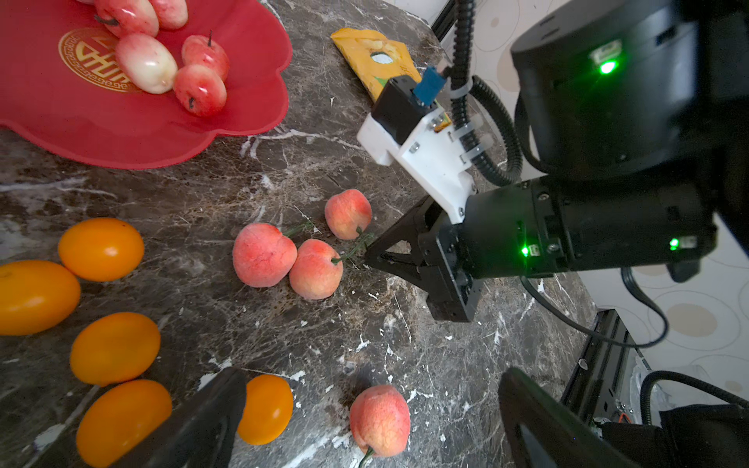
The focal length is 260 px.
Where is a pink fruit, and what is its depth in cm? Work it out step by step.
Position in the image: (263, 252)
Endpoints: (237, 236), (285, 275)
Span in the image = sqrt((285 - 237)^2 + (275 - 236)^2) = 62 px
Actual span ≈ 3.9 cm
Distance = focal length * actual span / span in the image = 260 * 3.9 / 62 = 16.4 cm
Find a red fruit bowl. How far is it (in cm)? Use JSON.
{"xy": [74, 106], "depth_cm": 17.9}
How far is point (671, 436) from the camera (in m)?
0.277
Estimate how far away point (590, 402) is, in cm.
36.6
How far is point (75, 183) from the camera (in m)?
0.165
